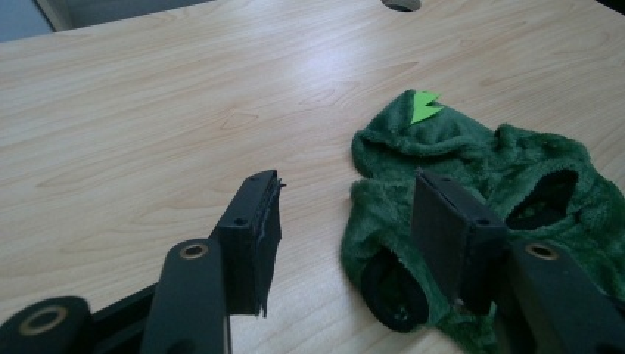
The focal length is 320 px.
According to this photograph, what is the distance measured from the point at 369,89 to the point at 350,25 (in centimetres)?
10.2

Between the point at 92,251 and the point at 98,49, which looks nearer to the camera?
the point at 92,251

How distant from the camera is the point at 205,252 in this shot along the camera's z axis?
0.07 meters

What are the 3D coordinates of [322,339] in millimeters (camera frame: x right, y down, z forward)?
(5, 87, 171)

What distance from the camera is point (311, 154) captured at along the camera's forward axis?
24.2 cm

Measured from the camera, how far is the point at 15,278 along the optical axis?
17.9 cm

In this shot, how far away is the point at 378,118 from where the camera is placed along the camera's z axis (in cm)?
24.9

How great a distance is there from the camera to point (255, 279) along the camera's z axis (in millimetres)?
74

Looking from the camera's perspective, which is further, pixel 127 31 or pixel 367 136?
pixel 127 31

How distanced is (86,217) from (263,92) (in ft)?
0.53

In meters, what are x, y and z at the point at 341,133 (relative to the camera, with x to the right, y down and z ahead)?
(0.023, -0.035, 0.256)

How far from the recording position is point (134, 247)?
7.61 inches

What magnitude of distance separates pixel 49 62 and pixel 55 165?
12.4 cm

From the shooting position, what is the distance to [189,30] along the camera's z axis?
321 mm

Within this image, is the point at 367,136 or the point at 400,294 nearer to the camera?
the point at 400,294

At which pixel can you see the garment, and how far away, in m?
(472, 161), 0.229 m

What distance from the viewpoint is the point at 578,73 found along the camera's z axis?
1.062 feet

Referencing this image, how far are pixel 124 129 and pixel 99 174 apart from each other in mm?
43
